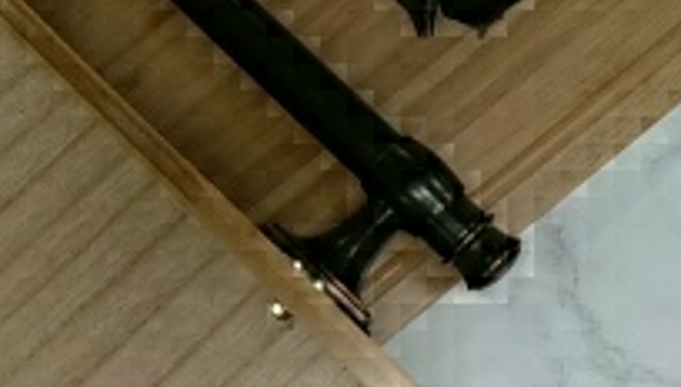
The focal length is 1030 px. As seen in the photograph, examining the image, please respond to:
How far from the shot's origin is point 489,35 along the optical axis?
432 mm

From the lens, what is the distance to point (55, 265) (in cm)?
41.1

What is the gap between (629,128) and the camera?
424 millimetres

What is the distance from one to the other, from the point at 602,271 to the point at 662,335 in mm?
34

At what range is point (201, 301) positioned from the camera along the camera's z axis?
16.14 inches

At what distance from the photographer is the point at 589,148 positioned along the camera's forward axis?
424mm

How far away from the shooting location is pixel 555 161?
16.66 inches

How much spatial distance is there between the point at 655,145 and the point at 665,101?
2.1cm

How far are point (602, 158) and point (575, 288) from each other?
0.177 ft

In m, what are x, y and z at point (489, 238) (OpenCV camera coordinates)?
(0.050, 0.015, 0.355)

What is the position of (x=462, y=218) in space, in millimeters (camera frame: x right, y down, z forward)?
(41, 9, 357)

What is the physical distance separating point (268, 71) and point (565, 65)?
0.13 m

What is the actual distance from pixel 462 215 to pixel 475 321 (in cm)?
8.6

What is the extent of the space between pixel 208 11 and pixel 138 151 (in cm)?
6.8

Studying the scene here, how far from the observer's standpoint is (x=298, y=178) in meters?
0.42

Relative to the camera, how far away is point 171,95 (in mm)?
428

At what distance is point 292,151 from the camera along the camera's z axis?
423mm

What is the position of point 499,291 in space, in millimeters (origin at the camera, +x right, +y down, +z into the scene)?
(65, 41, 432)
